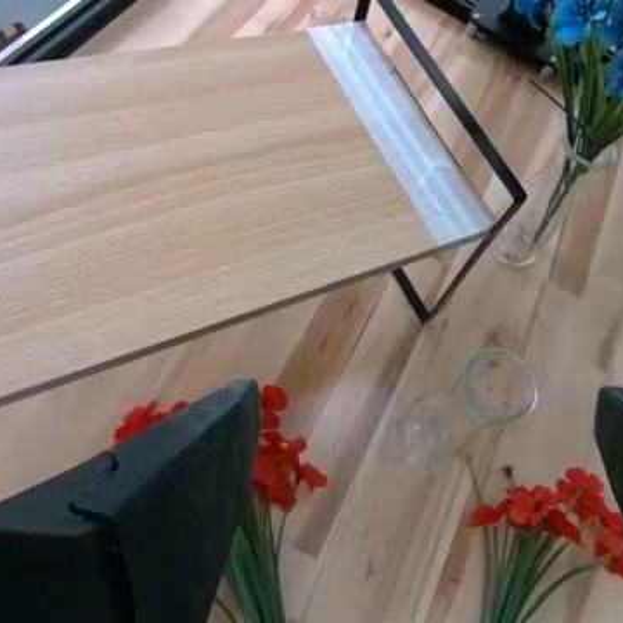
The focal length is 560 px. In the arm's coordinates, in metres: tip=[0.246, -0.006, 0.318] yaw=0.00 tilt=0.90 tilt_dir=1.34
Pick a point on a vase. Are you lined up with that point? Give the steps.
Vase: pixel (454, 412)
Where the gripper would land if it went straight down: (273, 570)
Gap right in the image ~ 0.136 m
Gap up in the image ~ 0.124 m
Image right, in the arm's axes = (cos(yaw), sin(yaw)) = (cos(0.00), sin(0.00)) = (1.000, 0.000)
Image up, in the arm's axes = (-sin(yaw), cos(yaw)) = (0.000, 1.000)
Move = gap right * image right + gap up * image up = 0.136 * (1.000, 0.000) + 0.124 * (0.000, 1.000) = (0.136, 0.124) m
Target = tip + move = (0.246, -0.006) + (0.136, 0.124) = (0.382, 0.118) m
Distance to move = sqrt(0.136**2 + 0.124**2) = 0.184 m
Lined up (within 0.02 m)? 0.184 >= 0.02, so no
